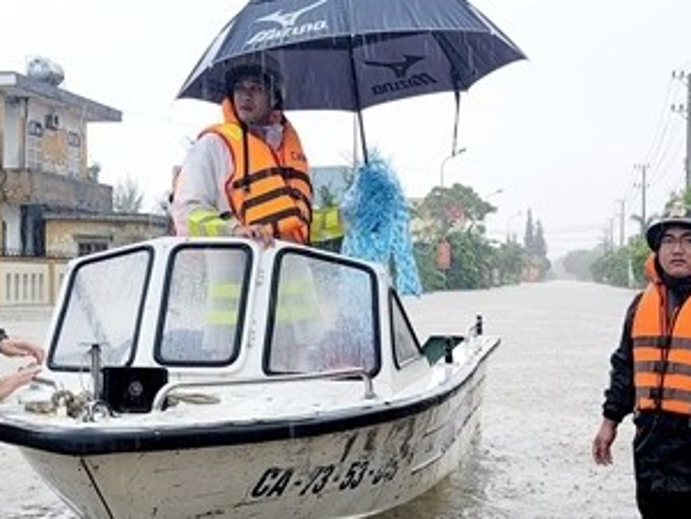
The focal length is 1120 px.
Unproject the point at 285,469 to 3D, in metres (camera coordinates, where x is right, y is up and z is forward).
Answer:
(-0.25, -0.87, 4.57)

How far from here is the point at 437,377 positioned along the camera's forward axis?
6.11 m

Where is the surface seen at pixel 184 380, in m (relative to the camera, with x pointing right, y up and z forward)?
(-0.72, -0.54, 4.97)

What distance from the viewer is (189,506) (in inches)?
176

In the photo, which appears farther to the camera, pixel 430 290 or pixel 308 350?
pixel 430 290

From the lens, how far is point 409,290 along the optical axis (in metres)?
7.43

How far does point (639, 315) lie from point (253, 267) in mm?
1878

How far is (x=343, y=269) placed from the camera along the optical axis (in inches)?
223

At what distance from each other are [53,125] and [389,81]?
33226mm

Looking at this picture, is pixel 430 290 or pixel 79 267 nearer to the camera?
pixel 79 267

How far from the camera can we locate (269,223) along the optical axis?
234 inches

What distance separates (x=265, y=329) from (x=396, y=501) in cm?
130

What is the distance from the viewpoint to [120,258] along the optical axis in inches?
218

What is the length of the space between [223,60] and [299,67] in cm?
184

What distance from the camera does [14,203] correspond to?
3748cm

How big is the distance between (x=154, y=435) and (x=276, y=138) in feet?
8.01

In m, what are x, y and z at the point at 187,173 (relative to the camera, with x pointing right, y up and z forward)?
(-0.82, 0.44, 5.85)

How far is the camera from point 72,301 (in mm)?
5717

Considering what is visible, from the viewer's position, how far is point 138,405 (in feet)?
14.8

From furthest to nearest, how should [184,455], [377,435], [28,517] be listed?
[28,517], [377,435], [184,455]

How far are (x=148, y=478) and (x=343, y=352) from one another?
4.83 feet

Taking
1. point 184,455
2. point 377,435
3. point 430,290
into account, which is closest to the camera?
point 184,455

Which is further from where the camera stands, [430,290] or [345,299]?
[430,290]
